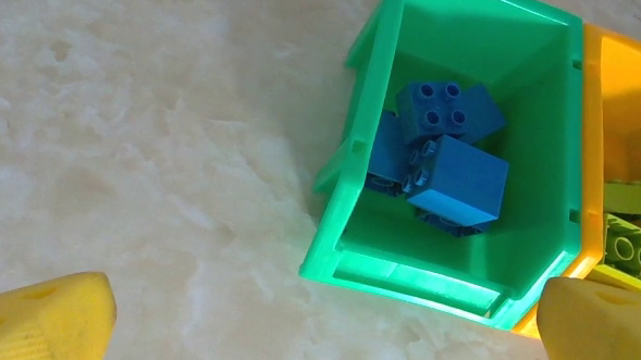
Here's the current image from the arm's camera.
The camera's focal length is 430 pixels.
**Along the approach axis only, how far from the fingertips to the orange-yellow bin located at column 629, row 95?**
Ignoring sideways offset, the orange-yellow bin located at column 629, row 95 is ahead of the fingertips along the gripper's pointing direction by 0.205 m.

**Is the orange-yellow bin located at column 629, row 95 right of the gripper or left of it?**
Compared with the jaws, the orange-yellow bin located at column 629, row 95 is off to the right.

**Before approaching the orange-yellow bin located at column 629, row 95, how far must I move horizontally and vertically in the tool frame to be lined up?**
The sideways and vertical offset from the gripper's axis to the orange-yellow bin located at column 629, row 95 is 0.207 m right and 0.026 m down.

